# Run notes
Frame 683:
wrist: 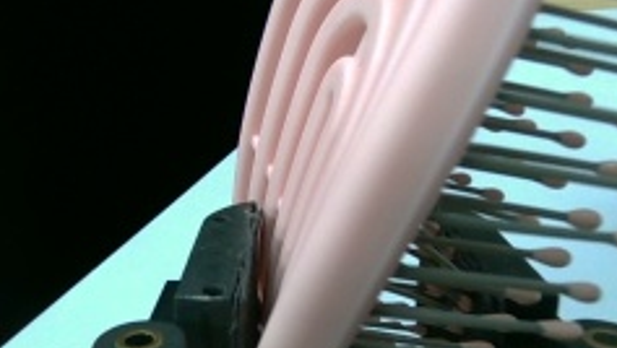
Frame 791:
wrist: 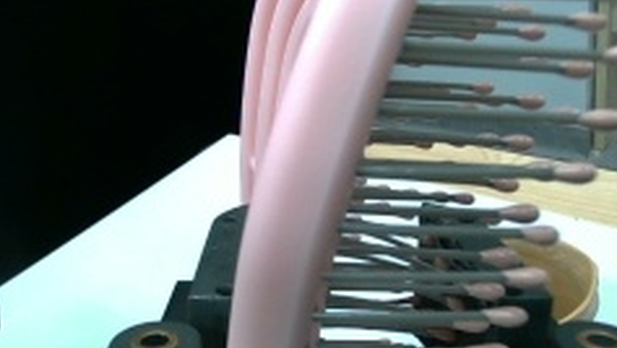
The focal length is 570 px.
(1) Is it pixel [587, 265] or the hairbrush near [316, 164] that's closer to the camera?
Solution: hairbrush near [316, 164]
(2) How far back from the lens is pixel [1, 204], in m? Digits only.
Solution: 1.225
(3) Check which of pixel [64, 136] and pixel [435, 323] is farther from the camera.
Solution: pixel [64, 136]
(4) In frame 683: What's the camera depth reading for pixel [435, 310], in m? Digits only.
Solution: 0.074
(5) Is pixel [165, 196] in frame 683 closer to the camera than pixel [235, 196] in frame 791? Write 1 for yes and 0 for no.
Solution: 0
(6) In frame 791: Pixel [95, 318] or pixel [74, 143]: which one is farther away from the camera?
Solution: pixel [74, 143]
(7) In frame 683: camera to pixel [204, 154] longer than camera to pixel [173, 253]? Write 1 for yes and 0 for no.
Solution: 1
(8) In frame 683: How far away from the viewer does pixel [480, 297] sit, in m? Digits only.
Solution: 0.076
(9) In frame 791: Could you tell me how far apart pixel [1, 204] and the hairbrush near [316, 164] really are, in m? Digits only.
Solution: 1.354
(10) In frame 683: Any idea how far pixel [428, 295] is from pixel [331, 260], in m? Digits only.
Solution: 0.032
